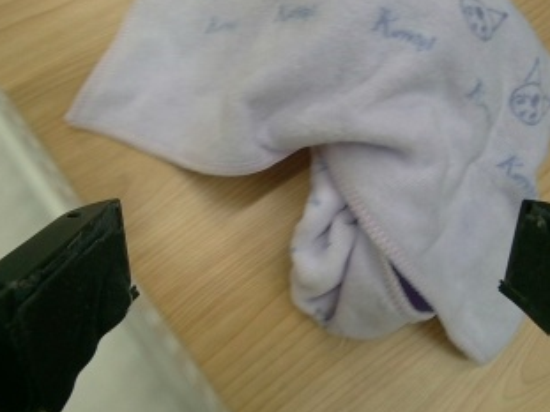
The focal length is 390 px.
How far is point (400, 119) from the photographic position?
0.534 ft

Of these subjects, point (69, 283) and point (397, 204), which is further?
point (397, 204)

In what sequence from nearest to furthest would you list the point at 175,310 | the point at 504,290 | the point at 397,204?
the point at 504,290
the point at 397,204
the point at 175,310

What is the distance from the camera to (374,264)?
0.173m

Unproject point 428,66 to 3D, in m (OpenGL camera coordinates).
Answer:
(0.066, 0.060, -0.162)

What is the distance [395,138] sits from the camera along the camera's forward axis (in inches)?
6.38

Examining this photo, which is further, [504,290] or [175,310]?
[175,310]

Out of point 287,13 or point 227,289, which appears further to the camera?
point 227,289

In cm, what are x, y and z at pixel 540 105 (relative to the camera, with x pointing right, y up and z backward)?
(13.6, 5.2, -19.3)

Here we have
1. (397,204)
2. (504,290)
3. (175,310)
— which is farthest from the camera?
(175,310)

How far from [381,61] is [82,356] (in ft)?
0.496

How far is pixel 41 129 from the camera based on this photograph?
21.2 centimetres

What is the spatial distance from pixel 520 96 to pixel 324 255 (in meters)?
0.128

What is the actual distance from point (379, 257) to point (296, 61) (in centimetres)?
9.4

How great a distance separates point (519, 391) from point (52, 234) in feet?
0.832

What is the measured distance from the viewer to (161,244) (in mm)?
208

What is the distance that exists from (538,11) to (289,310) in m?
0.275

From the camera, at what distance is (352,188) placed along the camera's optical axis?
0.171 meters

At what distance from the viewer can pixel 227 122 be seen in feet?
0.602

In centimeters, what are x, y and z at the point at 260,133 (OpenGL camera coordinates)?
(-0.7, 3.4, -18.2)

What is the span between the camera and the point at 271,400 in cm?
20.0

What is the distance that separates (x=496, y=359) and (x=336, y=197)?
0.141 m

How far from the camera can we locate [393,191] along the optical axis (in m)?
0.166
